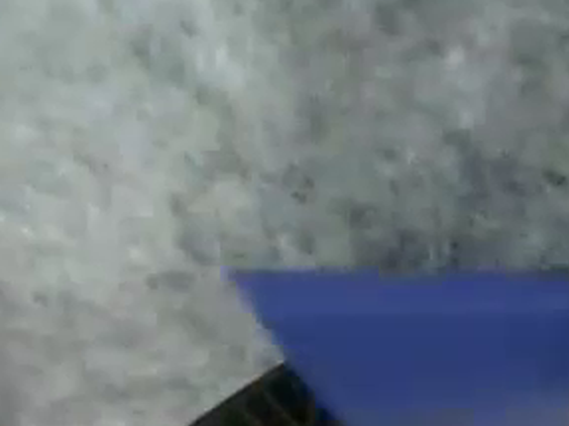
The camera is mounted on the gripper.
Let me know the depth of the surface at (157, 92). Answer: Roughly 113 mm from the viewpoint.
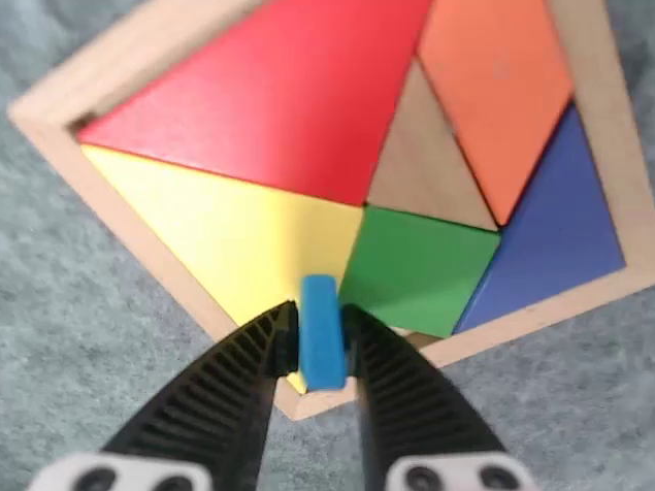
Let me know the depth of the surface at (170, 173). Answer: Roughly 115 mm from the viewpoint.
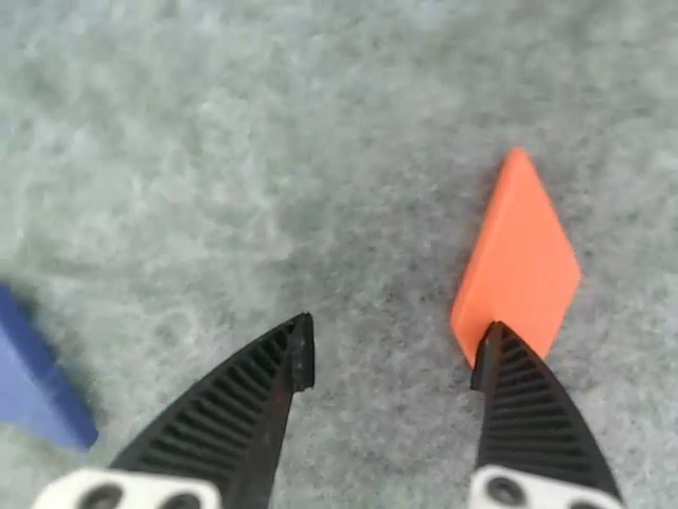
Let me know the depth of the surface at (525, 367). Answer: Roughly 104 mm from the viewpoint.
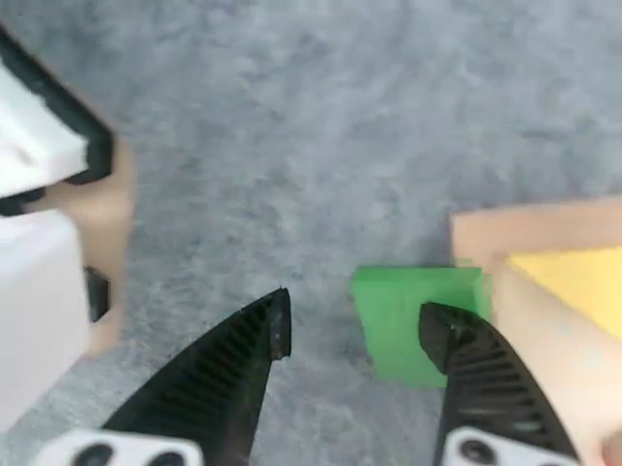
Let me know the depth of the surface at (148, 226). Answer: Roughly 134 mm from the viewpoint.
